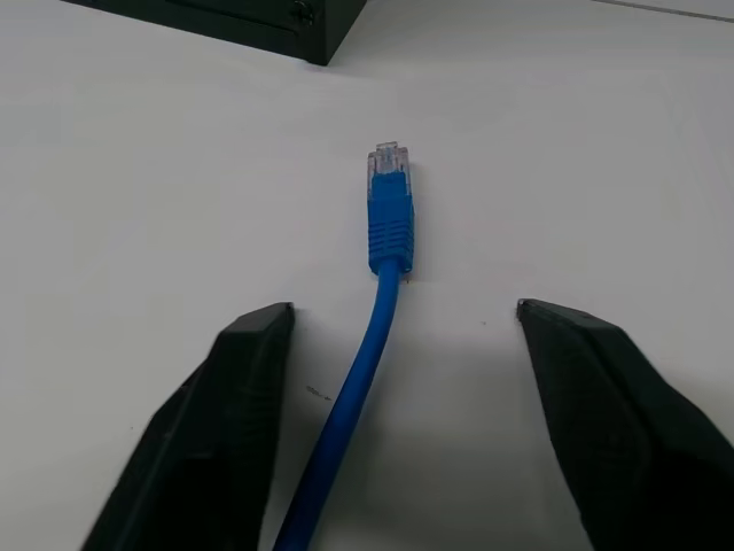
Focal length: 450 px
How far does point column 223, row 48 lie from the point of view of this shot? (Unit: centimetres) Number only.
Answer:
17.0
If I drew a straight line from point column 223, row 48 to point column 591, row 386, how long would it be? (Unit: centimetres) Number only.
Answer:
16.9
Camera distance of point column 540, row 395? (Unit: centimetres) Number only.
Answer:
9.2
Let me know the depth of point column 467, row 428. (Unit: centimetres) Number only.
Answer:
9.3
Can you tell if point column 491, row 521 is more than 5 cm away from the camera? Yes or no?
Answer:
Yes.
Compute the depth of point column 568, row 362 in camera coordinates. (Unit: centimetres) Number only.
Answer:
7.7
